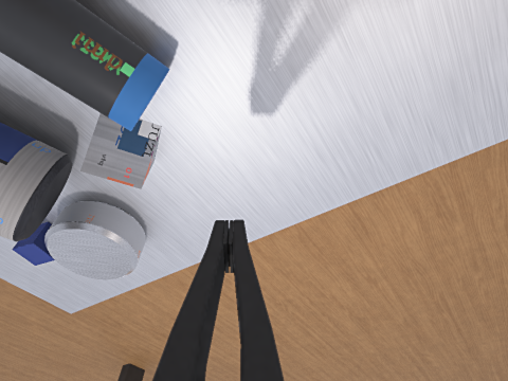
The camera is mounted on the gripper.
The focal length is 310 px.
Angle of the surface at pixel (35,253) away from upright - 89 deg
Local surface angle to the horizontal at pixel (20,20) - 25 deg
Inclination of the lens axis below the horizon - 49 deg
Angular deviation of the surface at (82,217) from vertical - 1 deg
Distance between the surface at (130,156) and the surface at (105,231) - 8.2 centimetres
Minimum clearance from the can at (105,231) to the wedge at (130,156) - 6.2 centimetres
